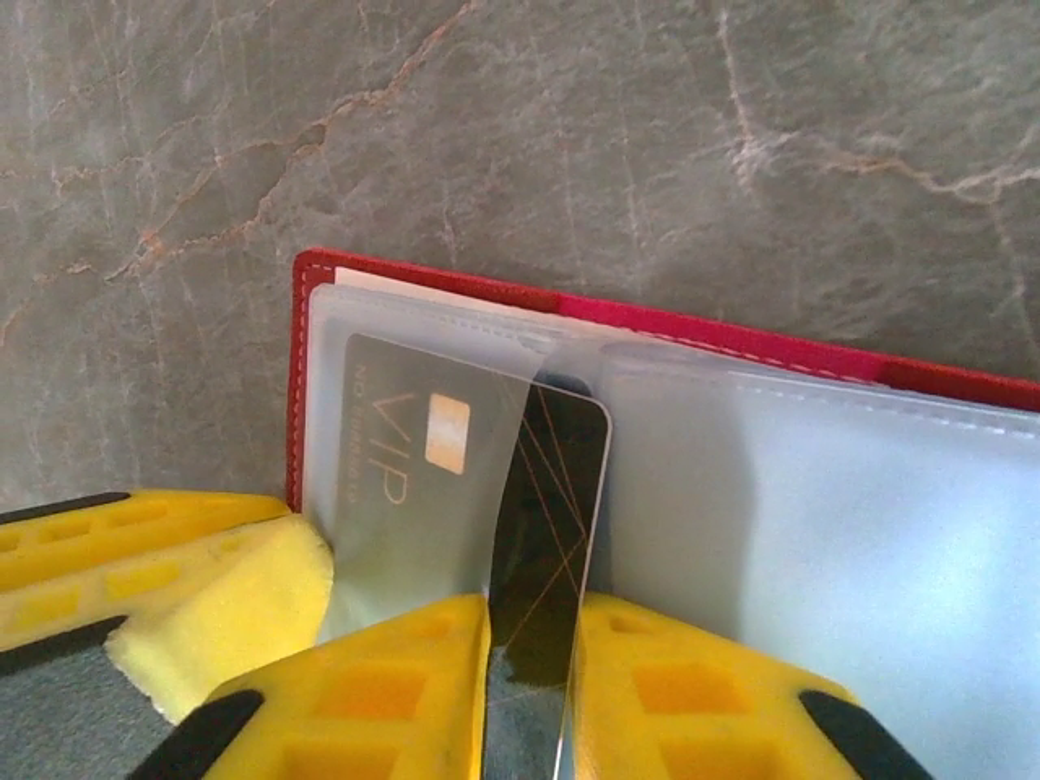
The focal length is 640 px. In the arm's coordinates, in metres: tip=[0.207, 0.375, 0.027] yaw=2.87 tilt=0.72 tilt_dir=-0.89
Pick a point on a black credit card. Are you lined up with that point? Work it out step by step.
Black credit card: pixel (561, 489)
Spot straight below the gripper: (529, 623)
Error right in the picture ≈ 0.007 m
Error up in the picture ≈ 0.022 m
Picture right, in the arm's axes = (cos(yaw), sin(yaw)) = (cos(2.87), sin(2.87)) = (-0.963, 0.268)
Picture up, in the arm's axes = (-sin(yaw), cos(yaw)) = (-0.268, -0.963)
Move = error right * picture right + error up * picture up = 0.007 * (-0.963, 0.268) + 0.022 * (-0.268, -0.963) = (-0.013, -0.019) m
Goal = tip + move = (0.207, 0.375) + (-0.013, -0.019) = (0.194, 0.356) m
Distance to move = sqrt((-0.013)^2 + (-0.019)^2) = 0.023 m
Lined up (within 0.02 m)? 0.023 >= 0.02, so no
